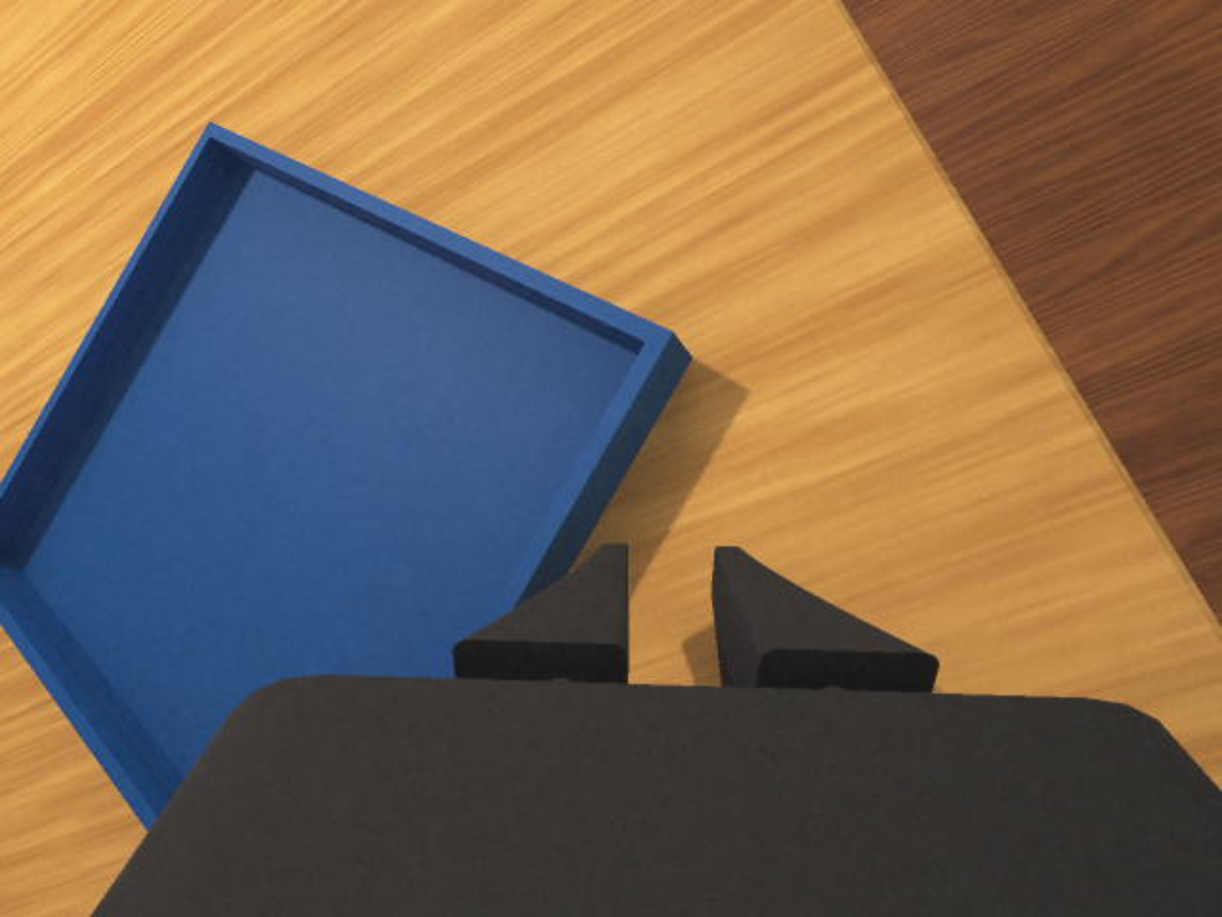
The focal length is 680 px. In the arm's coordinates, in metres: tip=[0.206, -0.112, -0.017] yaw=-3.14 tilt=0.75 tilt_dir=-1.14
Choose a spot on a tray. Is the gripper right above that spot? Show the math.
Tray: at (304, 457)
Going straight down, the gripper lands at: (688, 572)
Gap right in the picture ≈ -0.113 m
Gap up in the picture ≈ 0.031 m
Picture right, in the arm's axes = (cos(yaw), sin(yaw)) = (cos(-3.14), sin(-3.14)) = (-1.000, -0.002)
Picture up, in the arm's axes = (-sin(yaw), cos(yaw)) = (0.002, -1.000)
Move = gap right × picture right + gap up × picture up = -0.113 × (-1.000, -0.002) + 0.031 × (0.002, -1.000) = (0.113, -0.031) m
Target = tip + move = (0.206, -0.112) + (0.113, -0.031) = (0.319, -0.143) m
Length of the move = √(0.113² + (-0.031)²) = 0.117 m
Lined up (within 0.02 m)? 0.117 ≥ 0.02, so no
